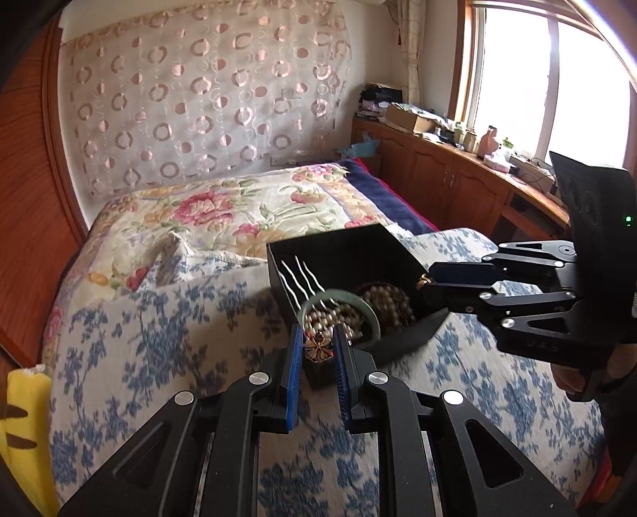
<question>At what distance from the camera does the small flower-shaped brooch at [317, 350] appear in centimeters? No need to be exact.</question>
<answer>13</answer>
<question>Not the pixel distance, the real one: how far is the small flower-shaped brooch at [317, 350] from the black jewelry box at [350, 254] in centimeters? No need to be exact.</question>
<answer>15</answer>
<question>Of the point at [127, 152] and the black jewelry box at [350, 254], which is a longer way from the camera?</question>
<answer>point at [127, 152]</answer>
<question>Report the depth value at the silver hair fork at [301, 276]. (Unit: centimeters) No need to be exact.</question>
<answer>24</answer>
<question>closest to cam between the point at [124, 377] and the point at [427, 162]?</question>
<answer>point at [124, 377]</answer>
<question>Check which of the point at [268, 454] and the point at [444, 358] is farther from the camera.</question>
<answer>point at [444, 358]</answer>
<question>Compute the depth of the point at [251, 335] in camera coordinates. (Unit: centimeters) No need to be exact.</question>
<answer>21</answer>
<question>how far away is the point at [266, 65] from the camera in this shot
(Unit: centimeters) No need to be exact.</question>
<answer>131</answer>
